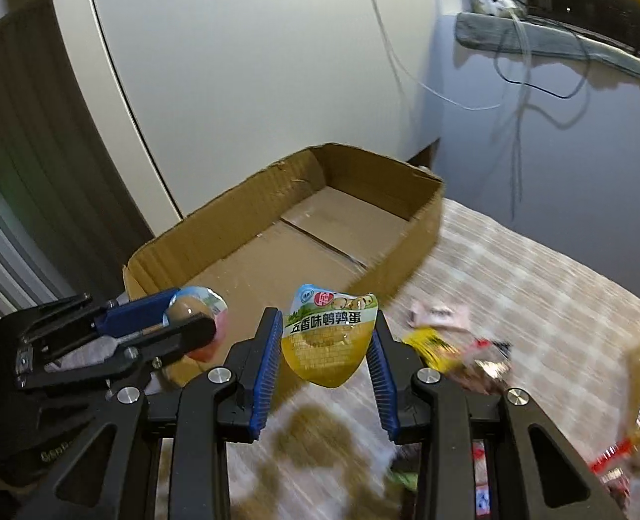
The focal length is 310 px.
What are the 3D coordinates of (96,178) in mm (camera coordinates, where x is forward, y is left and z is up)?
(343, 321, 112)

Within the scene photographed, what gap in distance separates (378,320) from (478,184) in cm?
71.6

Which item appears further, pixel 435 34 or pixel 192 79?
pixel 435 34

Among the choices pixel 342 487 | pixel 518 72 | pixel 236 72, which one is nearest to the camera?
pixel 342 487

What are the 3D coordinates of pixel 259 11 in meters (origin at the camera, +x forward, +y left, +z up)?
(0.269, 0.073, 0.293)

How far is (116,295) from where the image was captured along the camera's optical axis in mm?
446

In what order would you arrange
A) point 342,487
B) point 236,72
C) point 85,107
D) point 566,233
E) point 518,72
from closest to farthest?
1. point 342,487
2. point 85,107
3. point 236,72
4. point 518,72
5. point 566,233

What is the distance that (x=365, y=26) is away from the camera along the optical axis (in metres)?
0.378

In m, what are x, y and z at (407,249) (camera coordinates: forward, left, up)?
(0.227, -0.066, 0.008)

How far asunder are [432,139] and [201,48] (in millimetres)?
574

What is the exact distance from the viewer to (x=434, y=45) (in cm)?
50.5

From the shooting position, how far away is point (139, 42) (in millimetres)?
206

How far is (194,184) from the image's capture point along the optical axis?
0.336 m

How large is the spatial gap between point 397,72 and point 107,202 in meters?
0.540

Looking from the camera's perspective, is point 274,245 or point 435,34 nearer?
point 274,245

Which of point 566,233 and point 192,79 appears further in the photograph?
point 566,233

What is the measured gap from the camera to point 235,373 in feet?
0.262

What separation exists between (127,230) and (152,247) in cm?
21.6

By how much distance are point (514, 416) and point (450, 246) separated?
23.5 centimetres

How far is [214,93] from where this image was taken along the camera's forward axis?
0.295 meters

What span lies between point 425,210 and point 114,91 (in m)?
0.306

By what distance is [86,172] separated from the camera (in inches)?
12.90

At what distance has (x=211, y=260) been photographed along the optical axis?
11.97 inches
